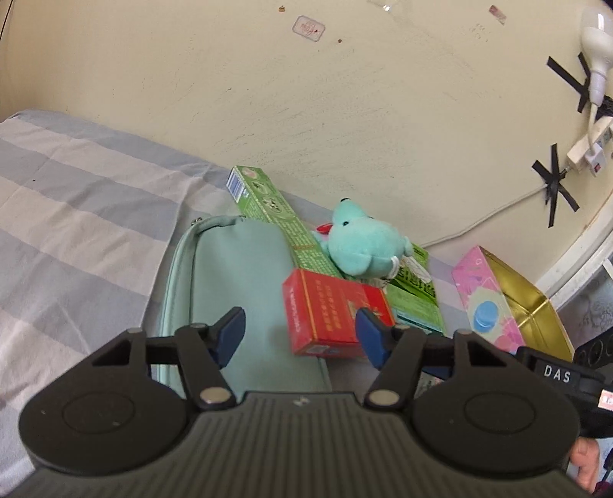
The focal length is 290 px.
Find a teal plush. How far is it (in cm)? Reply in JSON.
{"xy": [360, 245], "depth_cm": 23.4}
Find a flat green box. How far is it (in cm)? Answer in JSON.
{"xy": [416, 303], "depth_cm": 28.4}
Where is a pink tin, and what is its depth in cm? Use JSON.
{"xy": [474, 275], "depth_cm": 39.4}
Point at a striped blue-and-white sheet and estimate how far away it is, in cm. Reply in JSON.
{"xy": [77, 215], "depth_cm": 20.3}
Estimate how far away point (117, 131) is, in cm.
31.9
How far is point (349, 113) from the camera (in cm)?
32.9
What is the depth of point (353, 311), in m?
0.197
